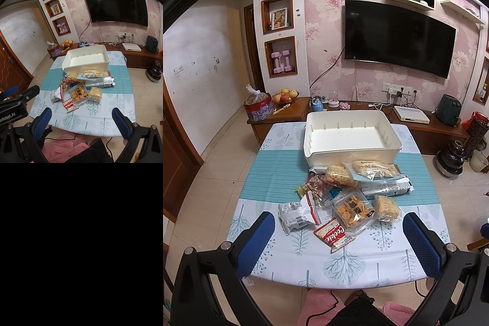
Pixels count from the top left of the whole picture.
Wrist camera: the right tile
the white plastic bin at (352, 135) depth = 24.9 inches
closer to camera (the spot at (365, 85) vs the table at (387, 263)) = the table at (387, 263)
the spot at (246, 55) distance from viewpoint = 84.5 inches
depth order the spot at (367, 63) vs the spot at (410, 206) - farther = the spot at (367, 63)
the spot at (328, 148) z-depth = 23.0 inches
